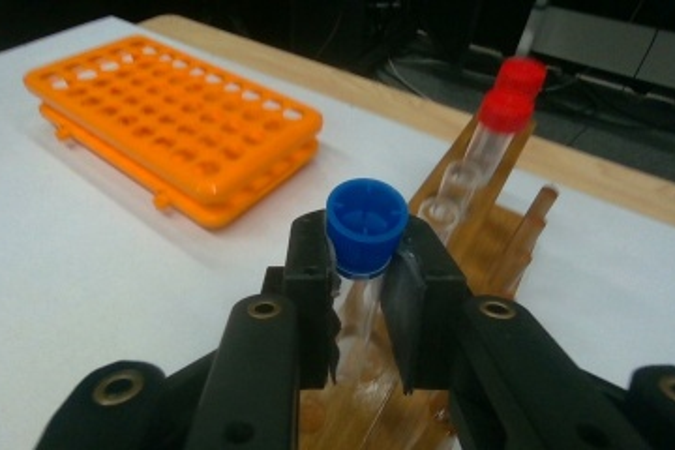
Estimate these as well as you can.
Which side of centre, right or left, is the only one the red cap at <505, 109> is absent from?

left

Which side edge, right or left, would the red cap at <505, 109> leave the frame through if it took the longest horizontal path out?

left

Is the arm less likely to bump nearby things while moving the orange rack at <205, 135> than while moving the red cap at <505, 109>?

no

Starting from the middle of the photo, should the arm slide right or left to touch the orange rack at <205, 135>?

left

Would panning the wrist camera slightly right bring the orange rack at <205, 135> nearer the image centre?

no

